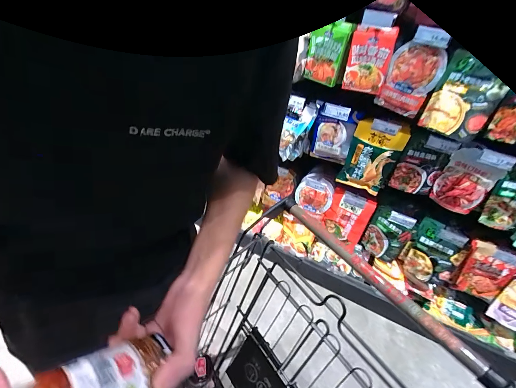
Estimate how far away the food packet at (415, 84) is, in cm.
89.9
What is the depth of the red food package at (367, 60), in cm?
91.4
